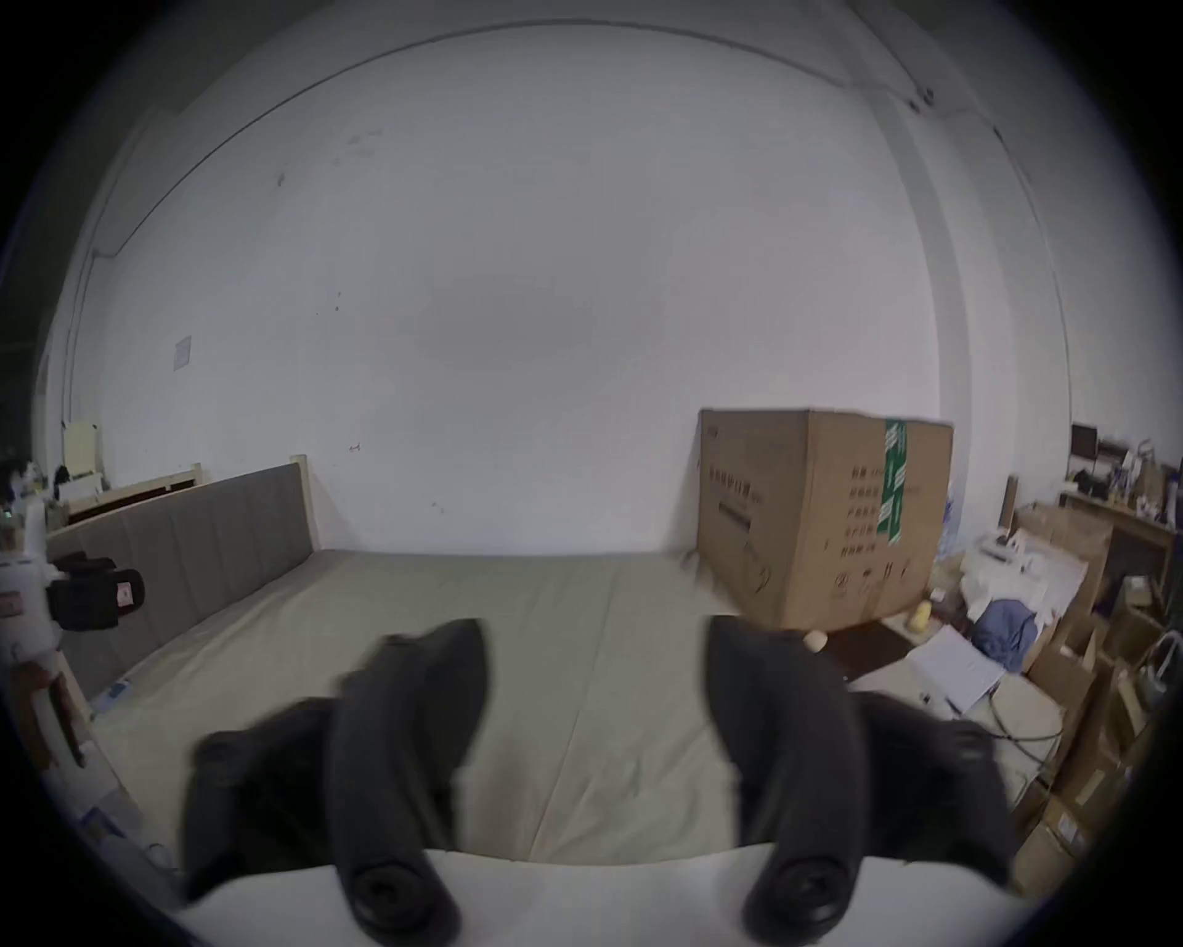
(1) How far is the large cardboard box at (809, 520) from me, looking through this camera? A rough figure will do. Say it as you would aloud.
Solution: fifty-eight centimetres
